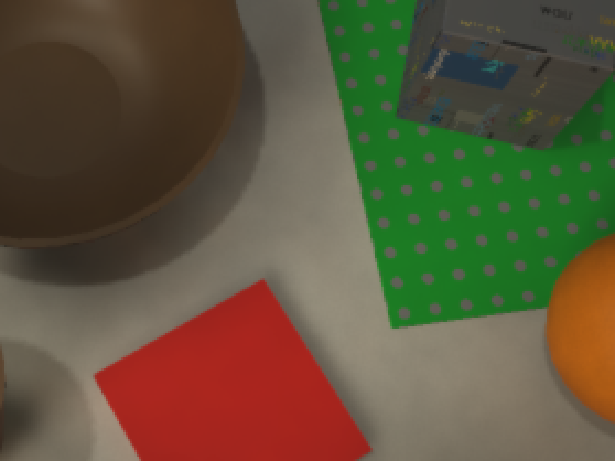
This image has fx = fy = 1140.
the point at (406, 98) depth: 47 cm
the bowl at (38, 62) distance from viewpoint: 47 cm
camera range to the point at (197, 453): 42 cm
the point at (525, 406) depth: 46 cm
